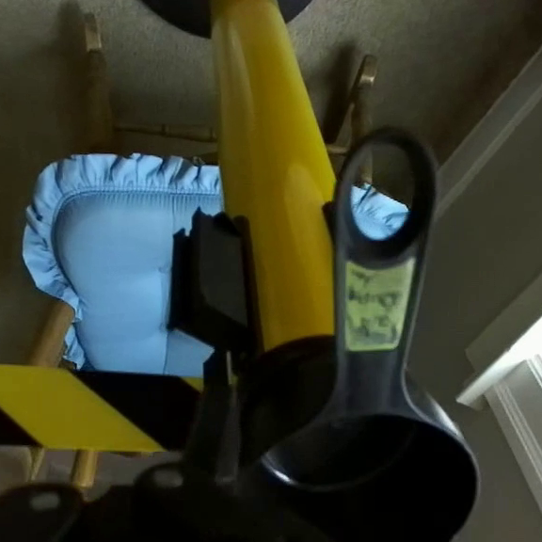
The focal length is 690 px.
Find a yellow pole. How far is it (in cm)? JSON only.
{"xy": [277, 172], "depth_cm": 32.4}
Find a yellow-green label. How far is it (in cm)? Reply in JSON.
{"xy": [377, 288], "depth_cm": 17.9}
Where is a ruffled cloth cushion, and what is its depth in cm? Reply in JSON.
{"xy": [114, 205], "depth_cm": 81.7}
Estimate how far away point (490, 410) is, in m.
1.03
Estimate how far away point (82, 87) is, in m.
1.16
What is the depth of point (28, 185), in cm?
125.7
